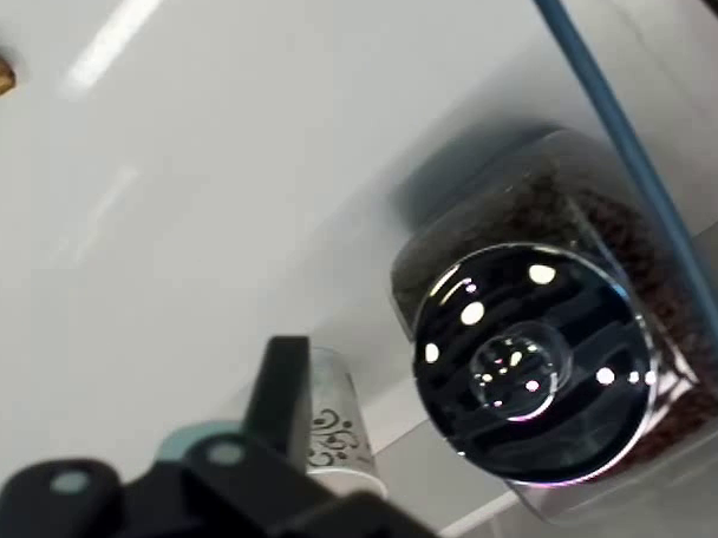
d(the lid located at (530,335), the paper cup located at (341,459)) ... 20.4 centimetres
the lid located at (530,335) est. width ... 12.3 centimetres
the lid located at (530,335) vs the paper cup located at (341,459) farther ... The paper cup
